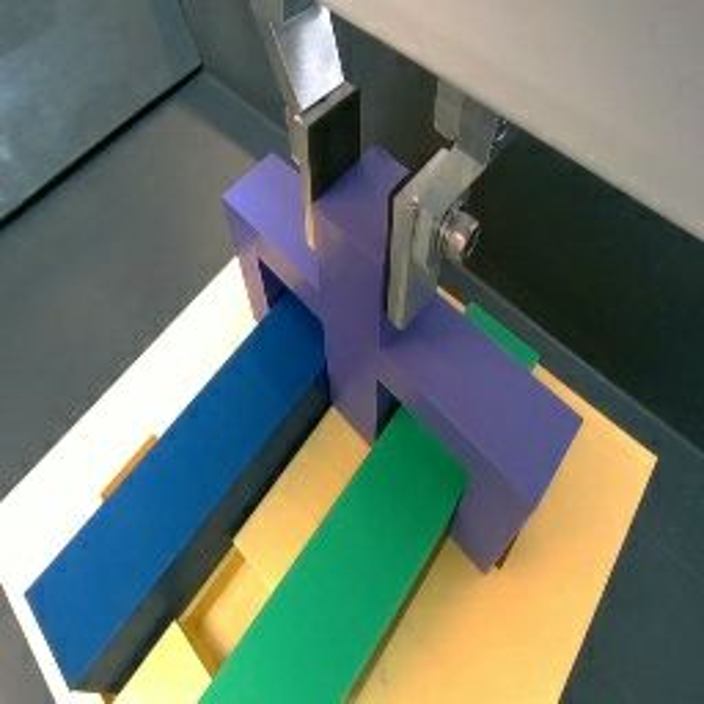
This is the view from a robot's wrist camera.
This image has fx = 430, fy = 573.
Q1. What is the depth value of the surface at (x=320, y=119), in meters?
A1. 0.135 meters, roughly.

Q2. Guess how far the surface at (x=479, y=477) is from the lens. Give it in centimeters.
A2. I'd estimate 14.6 centimeters.

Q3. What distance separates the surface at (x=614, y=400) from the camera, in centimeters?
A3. The camera is 26.8 centimeters from the surface at (x=614, y=400).

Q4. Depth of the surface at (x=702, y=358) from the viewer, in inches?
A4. The camera is 9.0 inches from the surface at (x=702, y=358).

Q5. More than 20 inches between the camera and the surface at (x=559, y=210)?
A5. no

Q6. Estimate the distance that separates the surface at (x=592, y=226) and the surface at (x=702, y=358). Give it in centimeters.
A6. Around 7.8 centimeters.

